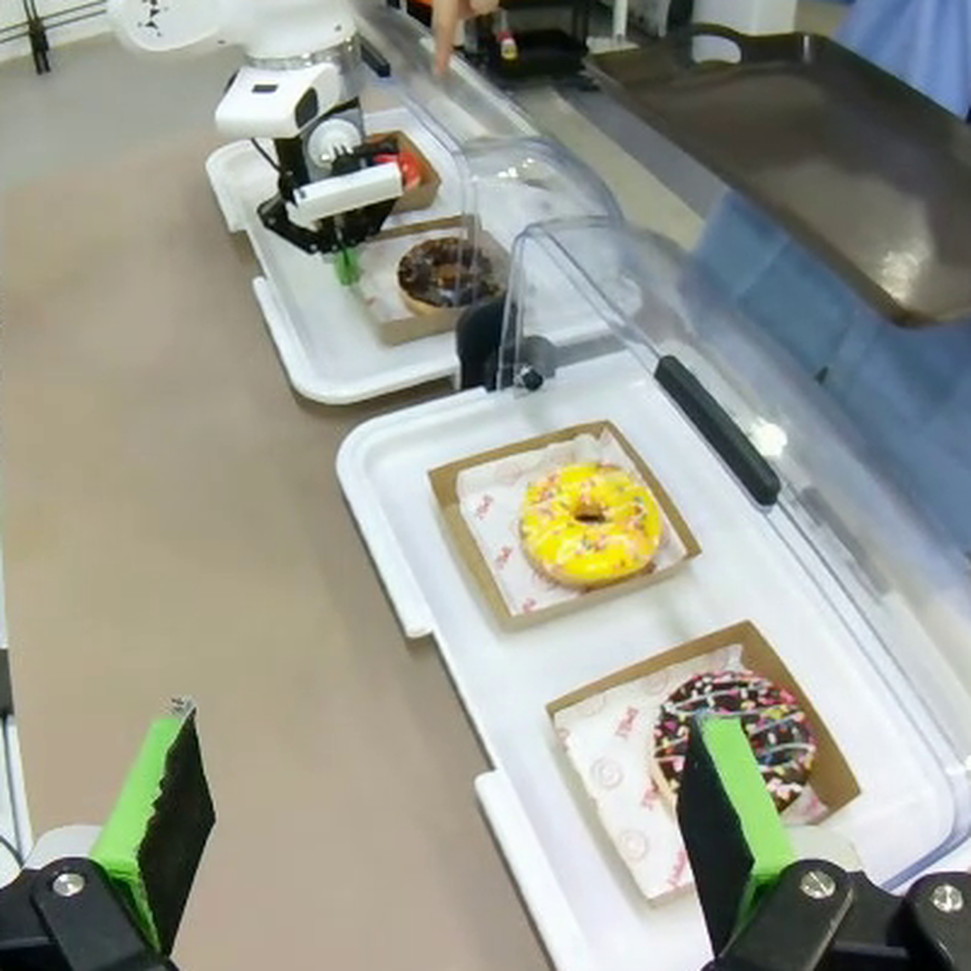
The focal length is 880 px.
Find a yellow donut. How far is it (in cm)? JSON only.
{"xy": [589, 516], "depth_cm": 56.0}
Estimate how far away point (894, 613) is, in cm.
31.5
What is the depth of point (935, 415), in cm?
55.3
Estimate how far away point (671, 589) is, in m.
0.550
